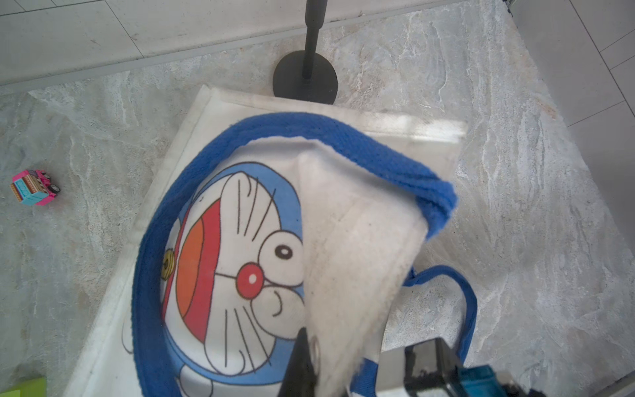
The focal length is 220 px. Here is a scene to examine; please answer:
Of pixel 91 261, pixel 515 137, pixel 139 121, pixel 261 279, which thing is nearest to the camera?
pixel 261 279

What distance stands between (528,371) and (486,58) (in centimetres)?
52.2

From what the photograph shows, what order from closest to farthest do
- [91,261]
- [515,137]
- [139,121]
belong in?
[91,261]
[139,121]
[515,137]

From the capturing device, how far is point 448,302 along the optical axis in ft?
1.129

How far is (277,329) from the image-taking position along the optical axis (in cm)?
11.5

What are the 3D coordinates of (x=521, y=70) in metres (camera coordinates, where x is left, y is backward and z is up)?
(-0.423, -0.445, 0.253)

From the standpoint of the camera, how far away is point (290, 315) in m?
0.114

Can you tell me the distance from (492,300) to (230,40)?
23.41 inches

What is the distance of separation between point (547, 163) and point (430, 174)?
50.5 cm

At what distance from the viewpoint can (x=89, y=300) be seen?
0.295m

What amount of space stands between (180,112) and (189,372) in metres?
0.352

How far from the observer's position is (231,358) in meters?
0.118

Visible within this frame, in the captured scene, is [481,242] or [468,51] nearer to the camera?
[481,242]

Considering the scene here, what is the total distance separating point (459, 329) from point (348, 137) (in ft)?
1.220

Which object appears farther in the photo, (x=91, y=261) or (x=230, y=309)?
(x=91, y=261)

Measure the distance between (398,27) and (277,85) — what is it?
0.884 feet

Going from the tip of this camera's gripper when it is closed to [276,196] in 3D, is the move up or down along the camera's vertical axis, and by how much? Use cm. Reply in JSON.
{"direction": "up", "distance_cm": 5.5}

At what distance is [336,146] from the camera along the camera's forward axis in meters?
0.118

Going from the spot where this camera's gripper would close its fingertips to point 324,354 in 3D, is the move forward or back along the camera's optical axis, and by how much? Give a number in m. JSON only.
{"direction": "back", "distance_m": 0.017}

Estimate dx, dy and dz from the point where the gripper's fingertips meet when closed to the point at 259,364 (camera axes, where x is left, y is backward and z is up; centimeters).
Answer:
(2.6, -1.9, -2.6)

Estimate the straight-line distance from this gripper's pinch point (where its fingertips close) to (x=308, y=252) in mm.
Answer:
32

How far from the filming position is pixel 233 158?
0.148 metres

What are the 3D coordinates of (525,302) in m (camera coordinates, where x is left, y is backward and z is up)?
(-0.347, -0.358, -0.147)

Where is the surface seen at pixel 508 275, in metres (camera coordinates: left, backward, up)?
(-0.323, -0.363, -0.108)

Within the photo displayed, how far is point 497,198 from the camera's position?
0.385m

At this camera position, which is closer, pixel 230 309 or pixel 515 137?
pixel 230 309

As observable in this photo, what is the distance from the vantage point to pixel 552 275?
371 mm
